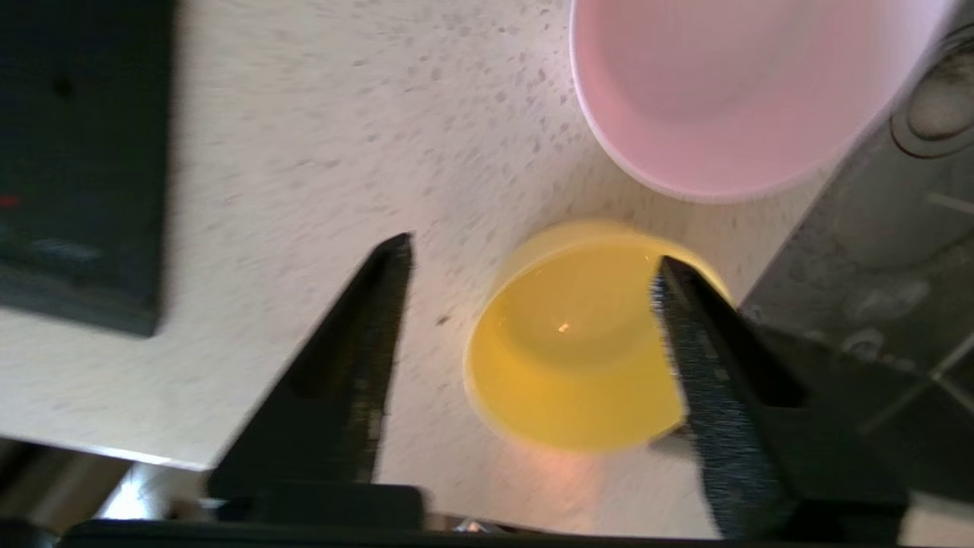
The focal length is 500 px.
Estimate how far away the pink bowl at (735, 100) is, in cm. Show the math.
Real size ≈ 12.1 cm
Endpoints: (580, 100), (890, 100)
Apparent size = 890 - 580 = 310 px
Depth = focal length * real size / apparent size = 500 * 12.1 / 310 = 19.5 cm
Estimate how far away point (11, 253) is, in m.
0.217
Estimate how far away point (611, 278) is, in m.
0.240
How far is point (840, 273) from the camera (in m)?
0.518
